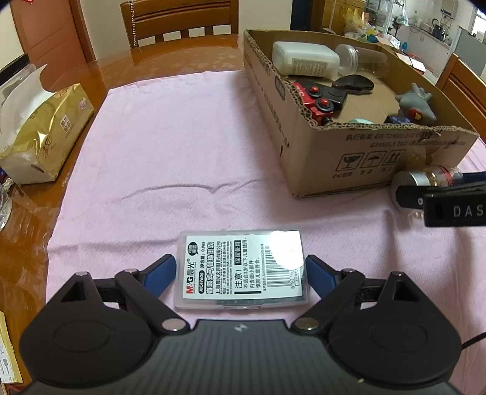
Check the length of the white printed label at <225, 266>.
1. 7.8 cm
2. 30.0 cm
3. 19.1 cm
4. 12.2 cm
1
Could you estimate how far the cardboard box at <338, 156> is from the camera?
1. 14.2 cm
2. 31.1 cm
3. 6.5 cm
1
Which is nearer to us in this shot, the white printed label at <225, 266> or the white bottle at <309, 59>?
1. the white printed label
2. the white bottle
1
